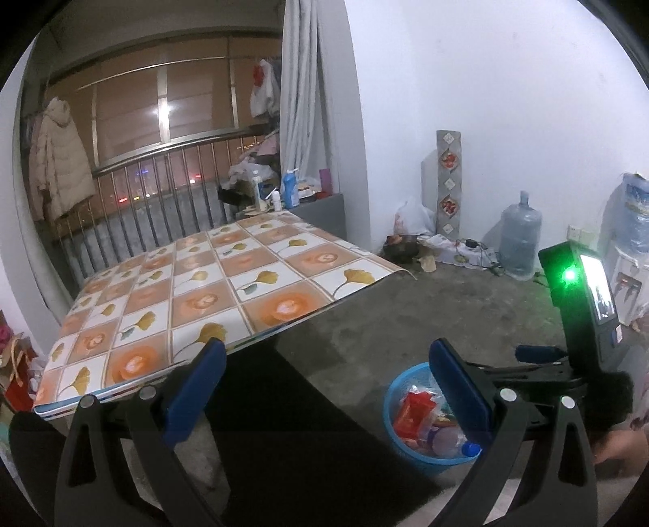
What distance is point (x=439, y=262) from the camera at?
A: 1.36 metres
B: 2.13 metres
A
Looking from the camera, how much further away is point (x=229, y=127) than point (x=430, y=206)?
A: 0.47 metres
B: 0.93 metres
A
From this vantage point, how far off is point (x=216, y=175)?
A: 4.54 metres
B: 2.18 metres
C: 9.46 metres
B
